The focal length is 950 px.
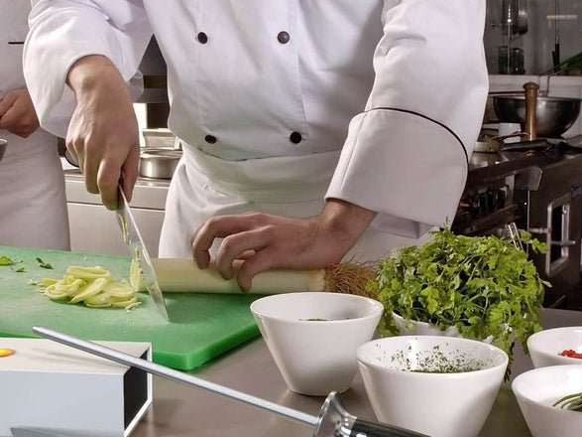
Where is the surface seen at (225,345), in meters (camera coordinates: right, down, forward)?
(-0.07, 0.14, 1.01)

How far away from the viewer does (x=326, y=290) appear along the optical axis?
1146 millimetres

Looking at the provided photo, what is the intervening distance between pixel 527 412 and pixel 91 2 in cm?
120

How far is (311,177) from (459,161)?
0.32m

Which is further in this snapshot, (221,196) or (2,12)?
(2,12)

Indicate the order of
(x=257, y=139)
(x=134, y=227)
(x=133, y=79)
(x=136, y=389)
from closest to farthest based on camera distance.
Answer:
(x=136, y=389)
(x=134, y=227)
(x=257, y=139)
(x=133, y=79)

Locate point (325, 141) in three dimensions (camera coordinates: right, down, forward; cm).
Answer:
(6, -13, 157)

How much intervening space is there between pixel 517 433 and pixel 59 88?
3.22 feet

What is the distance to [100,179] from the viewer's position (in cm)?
126

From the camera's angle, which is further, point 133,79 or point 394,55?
point 133,79

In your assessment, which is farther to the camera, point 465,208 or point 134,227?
point 465,208

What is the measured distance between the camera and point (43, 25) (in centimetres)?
155

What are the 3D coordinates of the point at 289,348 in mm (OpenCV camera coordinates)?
(-2, 114, 833)

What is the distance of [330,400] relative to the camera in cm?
66

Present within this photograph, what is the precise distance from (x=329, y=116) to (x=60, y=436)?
895mm

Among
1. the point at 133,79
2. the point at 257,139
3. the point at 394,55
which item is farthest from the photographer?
the point at 133,79

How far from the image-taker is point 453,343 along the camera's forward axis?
743 millimetres

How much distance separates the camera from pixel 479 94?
53.7 inches

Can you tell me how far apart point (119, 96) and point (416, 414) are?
82 cm

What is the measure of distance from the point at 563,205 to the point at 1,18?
1.53 meters

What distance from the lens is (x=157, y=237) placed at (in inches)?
101

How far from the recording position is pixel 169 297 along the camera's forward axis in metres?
1.19

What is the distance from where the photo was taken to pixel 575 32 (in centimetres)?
445
